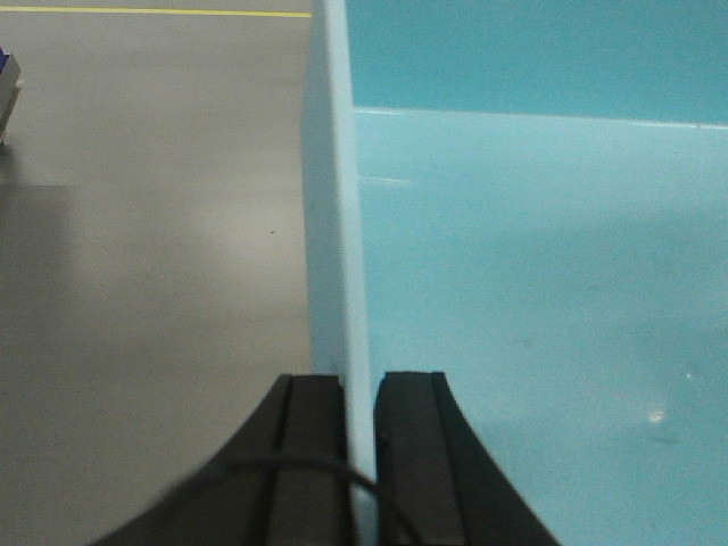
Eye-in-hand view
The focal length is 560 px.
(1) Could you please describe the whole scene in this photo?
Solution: The view looks down past a dark two-fingered gripper at the rim of a light blue, smooth-walled container, which fills the right side. To the left is a plain grey-beige surface with a thin yellow line along the top and part of a small object at the left edge. A blurry dark cable-like strand crosses in front of the gripper.
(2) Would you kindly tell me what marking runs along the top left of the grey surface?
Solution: A thin yellow line
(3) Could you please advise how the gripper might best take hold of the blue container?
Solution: Pinch its rim with one finger on each side.
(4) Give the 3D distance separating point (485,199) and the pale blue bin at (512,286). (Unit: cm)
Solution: 3.5
